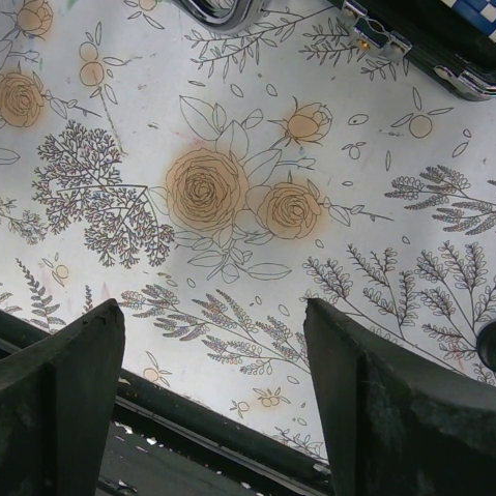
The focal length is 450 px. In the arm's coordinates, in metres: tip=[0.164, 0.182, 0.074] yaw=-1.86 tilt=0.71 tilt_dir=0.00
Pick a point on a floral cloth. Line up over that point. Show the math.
Floral cloth: at (226, 176)
Where the gripper would land: (250, 262)
Gap right in the picture ≈ -0.012 m
Gap up in the picture ≈ 0.041 m
Picture right, in the arm's axes = (cos(yaw), sin(yaw)) = (cos(-1.86), sin(-1.86)) = (-0.285, -0.958)
Picture up, in the arm's axes = (-sin(yaw), cos(yaw)) = (0.958, -0.285)
Move = gap right * picture right + gap up * picture up = -0.012 * (-0.285, -0.958) + 0.041 * (0.958, -0.285) = (0.043, 0.000) m
New position = tip + move = (0.164, 0.182) + (0.043, 0.000) = (0.207, 0.182) m
Length of the move = sqrt(0.043^2 + 0.000^2) = 0.043 m
Lined up before the move (within 0.02 m)? 0.043 >= 0.02, so no
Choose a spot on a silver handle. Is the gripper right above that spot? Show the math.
Silver handle: at (220, 20)
Where the gripper would land: (250, 262)
Gap right in the picture ≈ -0.013 m
Gap up in the picture ≈ 0.107 m
Picture right, in the arm's axes = (cos(yaw), sin(yaw)) = (cos(-1.86), sin(-1.86)) = (-0.285, -0.958)
Picture up, in the arm's axes = (-sin(yaw), cos(yaw)) = (0.958, -0.285)
Move = gap right * picture right + gap up * picture up = -0.013 * (-0.285, -0.958) + 0.107 * (0.958, -0.285) = (0.106, -0.018) m
New position = tip + move = (0.164, 0.182) + (0.106, -0.018) = (0.270, 0.164) m
Length of the move = sqrt(0.106^2 + (-0.018)^2) = 0.108 m
Lined up (within 0.02 m)? 0.108 >= 0.02, so no
